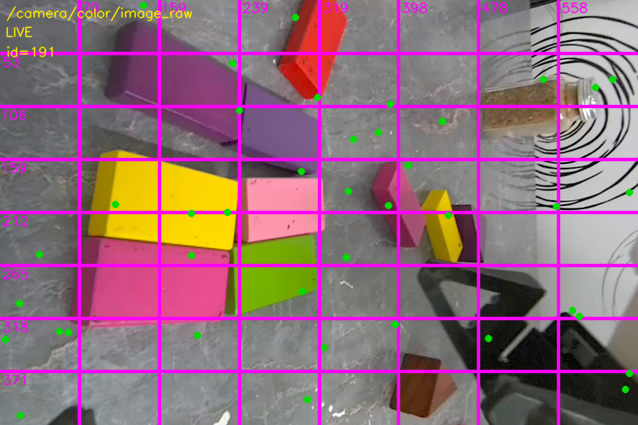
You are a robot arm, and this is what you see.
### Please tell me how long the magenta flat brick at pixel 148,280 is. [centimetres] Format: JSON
{"estimate_cm": 6.2}

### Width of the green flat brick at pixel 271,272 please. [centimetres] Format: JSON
{"estimate_cm": 2.9}

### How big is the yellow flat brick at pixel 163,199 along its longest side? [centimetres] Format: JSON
{"estimate_cm": 6.1}

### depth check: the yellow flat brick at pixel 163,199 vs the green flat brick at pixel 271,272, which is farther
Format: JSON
{"estimate": "green flat brick"}

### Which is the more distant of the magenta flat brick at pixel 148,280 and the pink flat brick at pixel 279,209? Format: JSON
{"estimate": "pink flat brick"}

